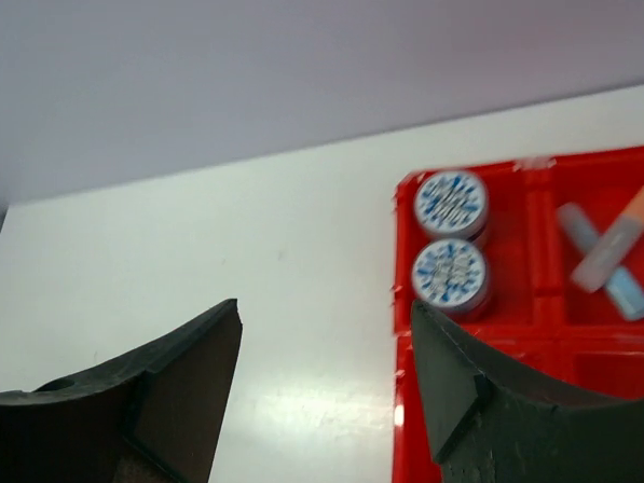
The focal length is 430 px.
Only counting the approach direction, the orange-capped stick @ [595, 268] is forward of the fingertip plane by 0.139m.
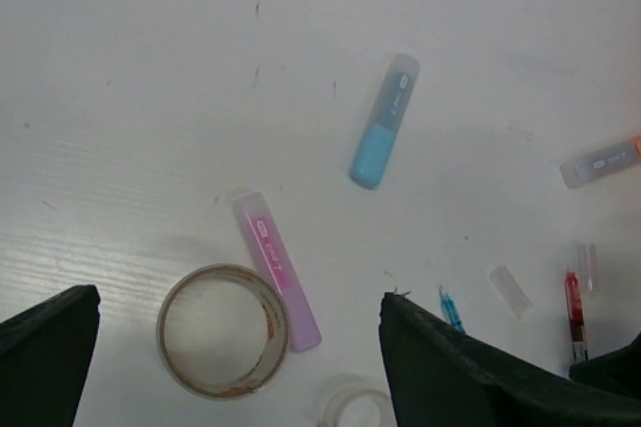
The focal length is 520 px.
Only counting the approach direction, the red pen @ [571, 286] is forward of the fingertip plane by 0.170m.
